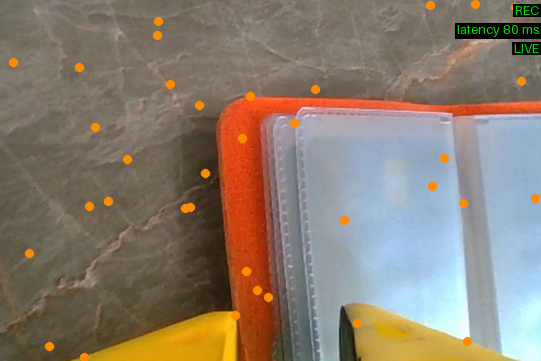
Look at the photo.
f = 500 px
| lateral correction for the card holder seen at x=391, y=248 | Right. |
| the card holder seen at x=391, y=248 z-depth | 114 mm. |
